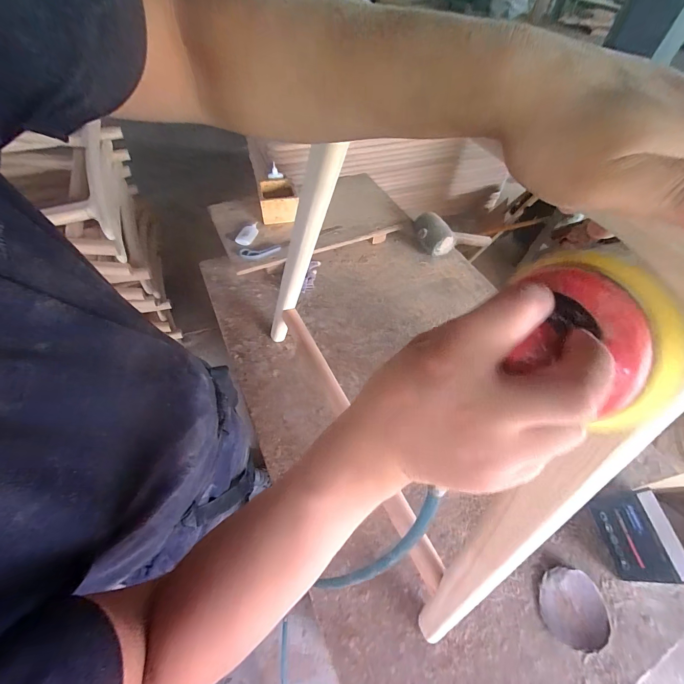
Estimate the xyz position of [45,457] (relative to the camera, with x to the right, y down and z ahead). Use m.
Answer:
(-0.187, 0.073, 0.201)

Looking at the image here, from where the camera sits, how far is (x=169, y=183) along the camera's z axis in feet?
6.531

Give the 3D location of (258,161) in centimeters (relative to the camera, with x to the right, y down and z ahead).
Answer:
(-38.4, -83.5, 146.9)

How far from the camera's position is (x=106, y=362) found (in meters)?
0.263

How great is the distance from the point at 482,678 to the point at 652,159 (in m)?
0.693

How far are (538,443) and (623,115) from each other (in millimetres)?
156

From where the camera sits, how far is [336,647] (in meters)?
0.499

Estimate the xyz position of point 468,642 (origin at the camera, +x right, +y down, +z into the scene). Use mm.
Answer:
(203, 482, 510)

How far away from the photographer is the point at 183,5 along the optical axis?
0.195m

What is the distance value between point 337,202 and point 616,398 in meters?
1.025

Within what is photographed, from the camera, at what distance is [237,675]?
957 millimetres

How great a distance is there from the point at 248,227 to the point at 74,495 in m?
0.853

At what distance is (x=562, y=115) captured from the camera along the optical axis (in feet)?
0.495

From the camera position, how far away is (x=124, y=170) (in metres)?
1.216

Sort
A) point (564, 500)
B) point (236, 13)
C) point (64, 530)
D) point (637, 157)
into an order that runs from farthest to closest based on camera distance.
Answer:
point (564, 500), point (64, 530), point (236, 13), point (637, 157)

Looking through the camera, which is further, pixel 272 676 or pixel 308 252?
pixel 272 676

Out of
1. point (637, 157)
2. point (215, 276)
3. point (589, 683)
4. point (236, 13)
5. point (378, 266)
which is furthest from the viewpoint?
point (378, 266)

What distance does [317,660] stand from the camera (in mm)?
1003

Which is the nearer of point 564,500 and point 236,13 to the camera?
point 236,13

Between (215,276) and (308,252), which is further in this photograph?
(215,276)

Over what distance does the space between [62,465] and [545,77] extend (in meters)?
0.355

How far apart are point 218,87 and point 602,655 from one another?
2.873ft

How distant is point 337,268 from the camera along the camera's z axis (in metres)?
0.984
